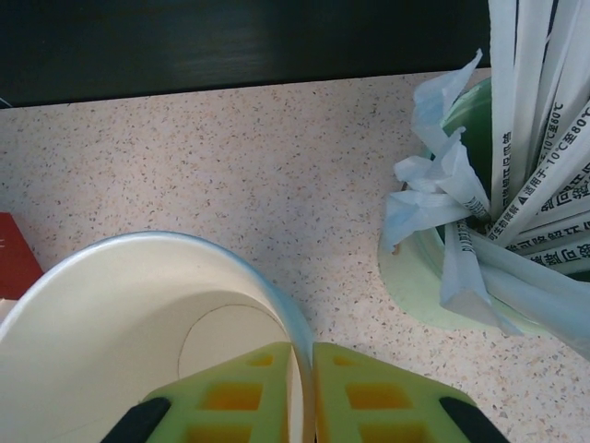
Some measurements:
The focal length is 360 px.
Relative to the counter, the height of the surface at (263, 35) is 2 inches.
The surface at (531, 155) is 5 inches above the counter.
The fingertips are 7 inches off the counter.
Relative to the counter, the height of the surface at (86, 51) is 2 inches.
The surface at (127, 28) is 3 inches above the counter.
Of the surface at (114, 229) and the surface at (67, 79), the surface at (67, 79) is higher.
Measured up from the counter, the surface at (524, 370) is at 0 inches.
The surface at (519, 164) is 5 inches above the counter.
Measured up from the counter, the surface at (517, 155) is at 5 inches.
